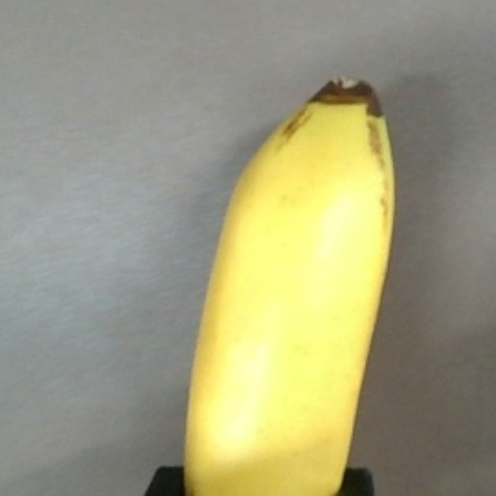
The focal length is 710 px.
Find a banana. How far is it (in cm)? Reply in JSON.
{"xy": [293, 298], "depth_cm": 13.8}
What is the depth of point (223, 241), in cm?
15.0
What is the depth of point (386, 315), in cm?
19.1
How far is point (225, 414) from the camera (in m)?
0.14
